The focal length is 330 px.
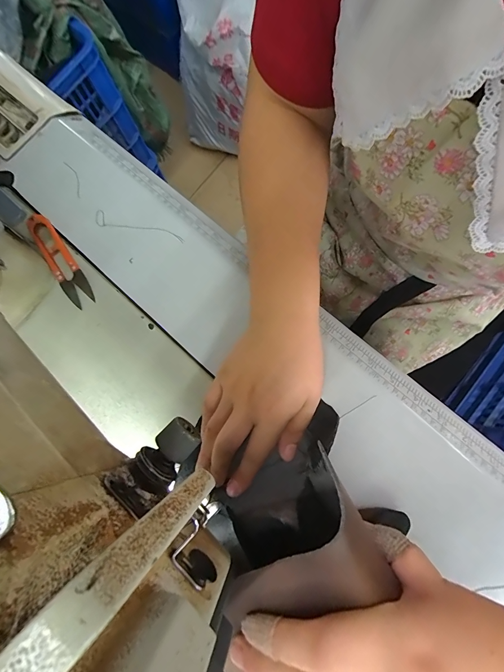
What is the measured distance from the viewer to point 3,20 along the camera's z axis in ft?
1.579

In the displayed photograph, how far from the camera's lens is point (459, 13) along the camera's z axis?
149mm

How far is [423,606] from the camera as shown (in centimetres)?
15.8

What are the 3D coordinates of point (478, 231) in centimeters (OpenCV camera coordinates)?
(15.4, -7.1, 22.2)

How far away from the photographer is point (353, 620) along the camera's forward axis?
15.1 centimetres

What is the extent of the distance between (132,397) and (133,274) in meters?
0.125

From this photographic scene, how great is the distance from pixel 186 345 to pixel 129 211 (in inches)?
6.36

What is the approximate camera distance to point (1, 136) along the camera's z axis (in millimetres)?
392

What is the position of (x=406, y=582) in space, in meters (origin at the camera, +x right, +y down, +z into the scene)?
(0.086, 0.137, 0.180)

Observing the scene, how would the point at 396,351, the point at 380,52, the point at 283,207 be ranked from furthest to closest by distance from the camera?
the point at 396,351, the point at 283,207, the point at 380,52

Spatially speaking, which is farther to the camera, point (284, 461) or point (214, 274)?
point (214, 274)

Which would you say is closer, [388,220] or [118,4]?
[388,220]

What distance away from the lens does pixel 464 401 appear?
67.7 cm

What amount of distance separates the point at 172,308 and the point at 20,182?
22.8 centimetres

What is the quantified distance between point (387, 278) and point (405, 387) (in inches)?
6.78

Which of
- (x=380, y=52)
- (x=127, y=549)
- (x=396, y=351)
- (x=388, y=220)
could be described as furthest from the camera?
(x=396, y=351)

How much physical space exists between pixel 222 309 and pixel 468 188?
8.41 inches

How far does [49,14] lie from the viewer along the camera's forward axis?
58.6 centimetres

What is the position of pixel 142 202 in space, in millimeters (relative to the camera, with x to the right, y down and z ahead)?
(-116, -142, 347)

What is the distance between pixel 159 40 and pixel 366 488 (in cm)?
132.6

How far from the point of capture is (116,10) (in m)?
0.810

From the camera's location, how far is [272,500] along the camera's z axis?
260 millimetres

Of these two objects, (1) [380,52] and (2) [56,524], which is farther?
(1) [380,52]
